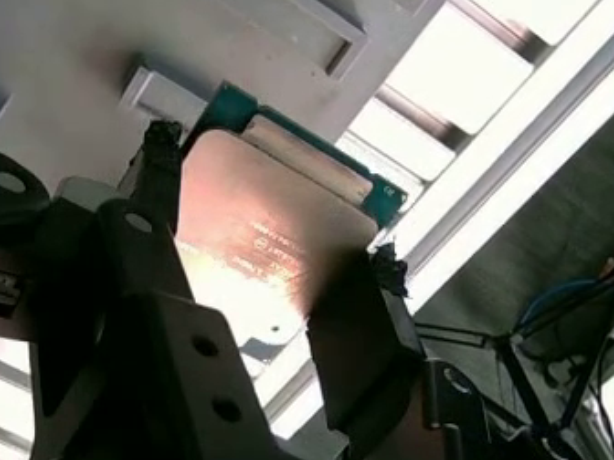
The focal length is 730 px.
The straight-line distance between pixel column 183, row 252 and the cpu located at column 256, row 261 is 1.8 cm.
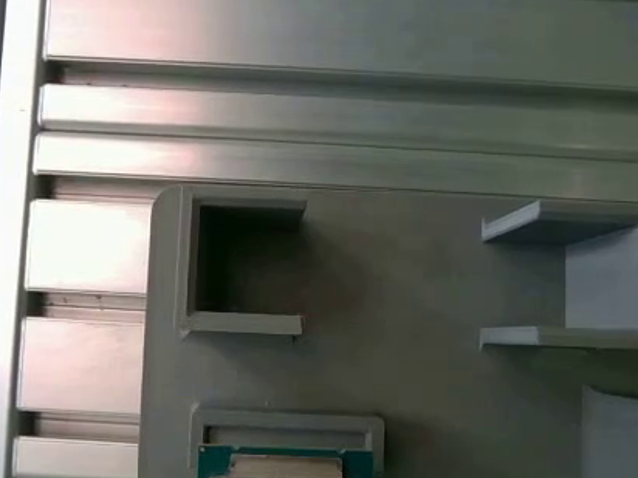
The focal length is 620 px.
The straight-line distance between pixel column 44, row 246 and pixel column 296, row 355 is 9.2 cm.
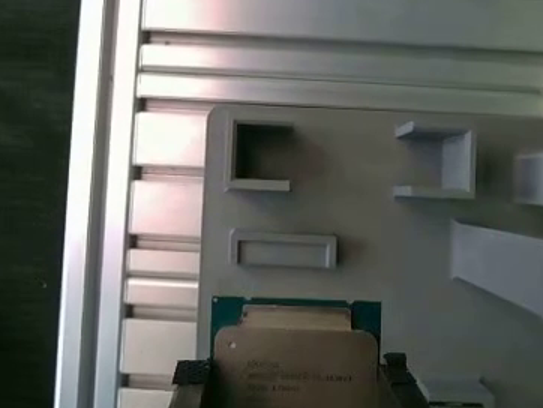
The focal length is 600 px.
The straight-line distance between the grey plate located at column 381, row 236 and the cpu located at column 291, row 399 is 19.5 cm.
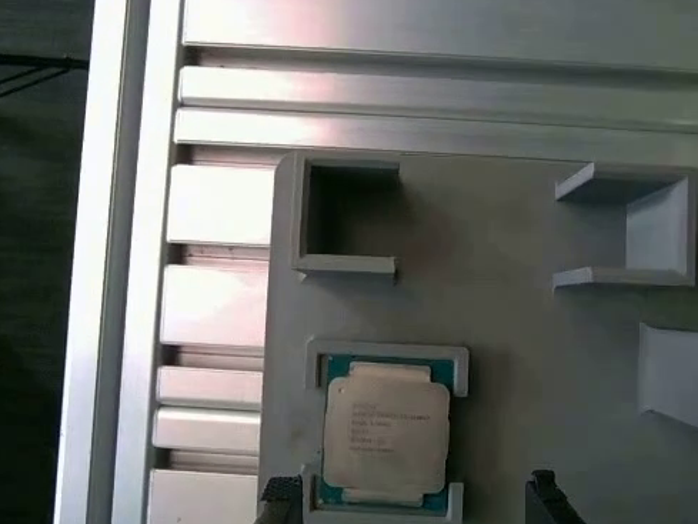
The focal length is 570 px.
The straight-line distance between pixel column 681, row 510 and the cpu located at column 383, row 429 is 11.8 cm.
